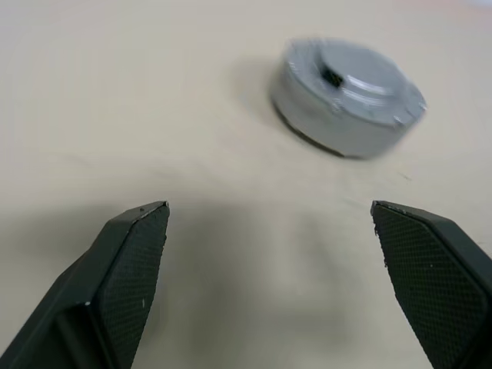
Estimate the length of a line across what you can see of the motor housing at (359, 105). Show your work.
Physical span ~ 7.7 cm
Edge pixels: (280, 65), (409, 130)
Apparent span = sqrt((409 - 280)**2 + (130 - 65)**2) = 144 px
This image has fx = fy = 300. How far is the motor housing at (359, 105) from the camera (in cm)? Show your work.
Depth = focal length * physical span / apparent span = 300 * 7.7 / 144 = 16.0 cm
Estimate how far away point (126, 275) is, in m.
0.07
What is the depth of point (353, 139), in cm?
15.7
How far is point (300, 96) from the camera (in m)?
0.15
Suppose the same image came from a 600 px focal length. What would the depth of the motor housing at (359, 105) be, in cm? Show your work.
Depth = focal length * physical span / apparent span = 600 * 7.7 / 144 = 32.1 cm
